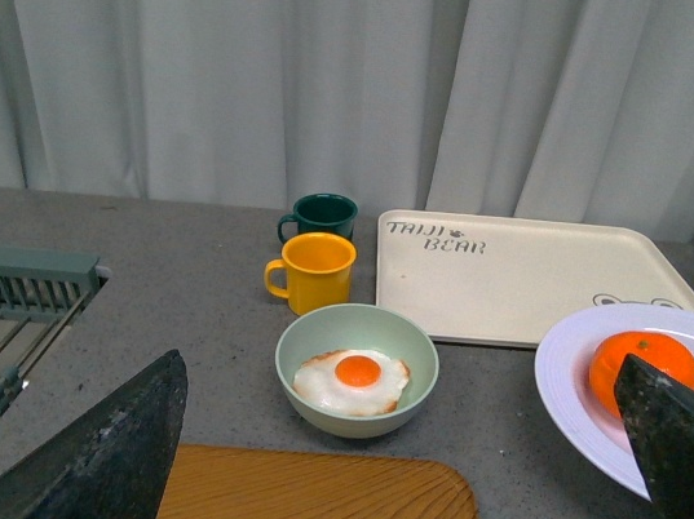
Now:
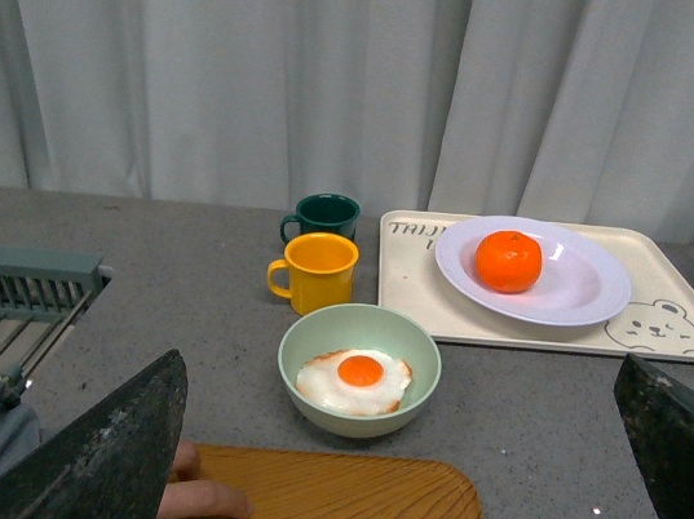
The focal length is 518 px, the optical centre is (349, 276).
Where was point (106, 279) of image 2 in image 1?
[103, 279]
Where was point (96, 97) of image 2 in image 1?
[92, 97]
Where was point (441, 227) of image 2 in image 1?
[439, 227]
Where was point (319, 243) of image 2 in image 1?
[317, 242]
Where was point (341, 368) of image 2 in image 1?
[339, 368]
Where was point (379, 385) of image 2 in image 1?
[376, 385]
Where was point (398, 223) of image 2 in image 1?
[396, 223]
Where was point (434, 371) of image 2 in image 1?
[432, 371]
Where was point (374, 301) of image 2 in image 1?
[371, 301]
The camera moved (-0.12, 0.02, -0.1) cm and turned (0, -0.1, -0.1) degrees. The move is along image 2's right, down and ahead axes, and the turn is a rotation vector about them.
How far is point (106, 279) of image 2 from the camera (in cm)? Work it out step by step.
In image 1: (103, 279)
Lens distortion: small
With the camera's turn undone = (103, 279) rotated by (0, 0.1, 0.1) degrees = (104, 279)
Disparity in x = 104 − 106 = -2 px, too small to triangulate
Estimated depth ≈ 61.4 cm
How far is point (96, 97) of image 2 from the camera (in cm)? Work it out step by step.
In image 1: (92, 97)
Lens distortion: small
With the camera's turn undone = (92, 97) rotated by (0, 0.1, 0.1) degrees = (93, 97)
Disparity in x = 93 − 96 = -3 px, too small to triangulate
Estimated depth ≈ 68.3 cm
